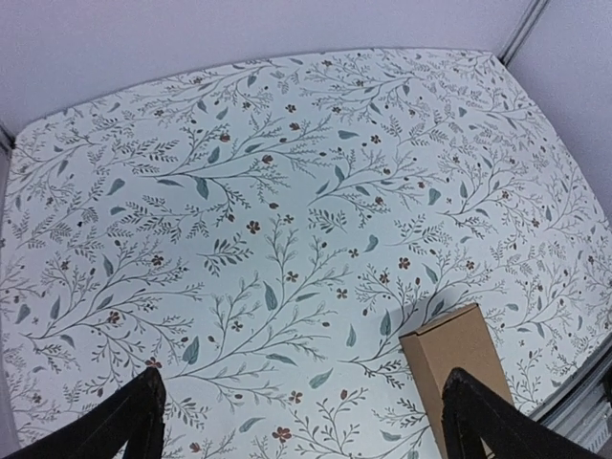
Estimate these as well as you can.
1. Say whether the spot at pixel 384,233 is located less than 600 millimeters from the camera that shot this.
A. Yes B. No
A
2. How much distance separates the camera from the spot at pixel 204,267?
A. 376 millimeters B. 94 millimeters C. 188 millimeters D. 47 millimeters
A
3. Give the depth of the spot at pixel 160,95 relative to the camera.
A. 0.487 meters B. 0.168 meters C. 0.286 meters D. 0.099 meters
A
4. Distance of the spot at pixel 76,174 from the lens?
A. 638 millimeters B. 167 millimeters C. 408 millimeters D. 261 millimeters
C
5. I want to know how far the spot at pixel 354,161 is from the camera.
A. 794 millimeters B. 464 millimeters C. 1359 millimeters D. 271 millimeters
B
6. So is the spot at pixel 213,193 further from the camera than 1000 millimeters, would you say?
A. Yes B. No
B
